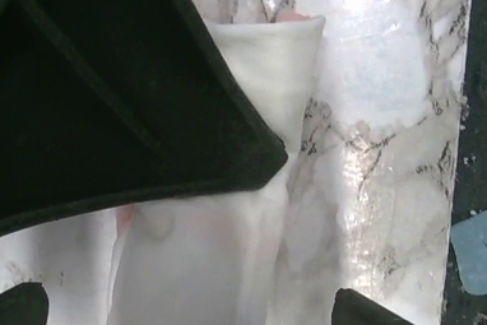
Prompt: How much left-right adjustment before the fingers are lined up with the cream white garment @ (193, 259)? Measure in mm. A rough figure will do. Tell me briefly.
Response: Approximately 4 mm right.

Prompt: Give me the range from the camera to the cream white garment @ (193, 259). Measure in mm. A rough figure will do. Tell me briefly.
Response: 137 mm.

